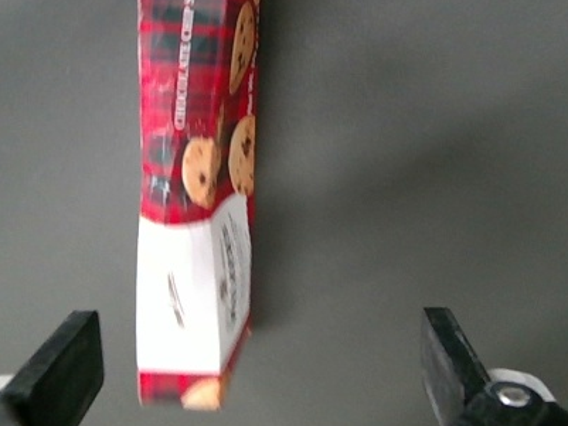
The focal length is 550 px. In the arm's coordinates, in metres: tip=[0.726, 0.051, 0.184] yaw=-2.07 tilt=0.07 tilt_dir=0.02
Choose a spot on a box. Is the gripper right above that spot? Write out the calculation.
Box: pixel (194, 142)
Where the gripper would land: (285, 193)
Gap right in the picture ≈ -0.035 m
Gap up in the picture ≈ 0.040 m
Picture right, in the arm's axes = (cos(yaw), sin(yaw)) = (cos(-2.07), sin(-2.07)) = (-0.479, -0.878)
Picture up, in the arm's axes = (-sin(yaw), cos(yaw)) = (0.878, -0.479)
Move = gap right · picture right + gap up · picture up = -0.035 · (-0.479, -0.878) + 0.040 · (0.878, -0.479) = (0.052, 0.012) m
Goal = tip + move = (0.726, 0.051) + (0.052, 0.012) = (0.778, 0.063) m
Length of the move = √(0.052² + 0.012²) = 0.053 m
Lined up (within 0.02 m)? 0.053 ≥ 0.02, so no
